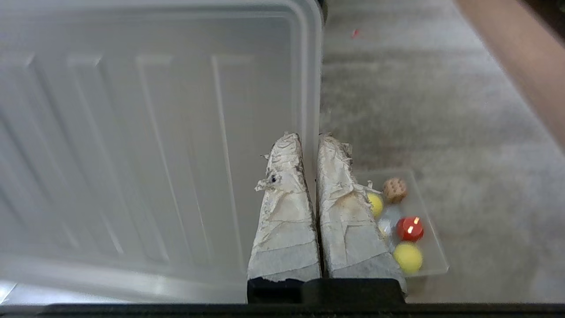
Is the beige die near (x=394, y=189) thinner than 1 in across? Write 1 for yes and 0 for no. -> 0
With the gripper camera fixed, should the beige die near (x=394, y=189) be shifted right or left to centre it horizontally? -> left
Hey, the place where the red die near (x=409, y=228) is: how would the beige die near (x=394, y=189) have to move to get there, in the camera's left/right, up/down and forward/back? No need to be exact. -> 1 in right, 3 in down, 2 in back
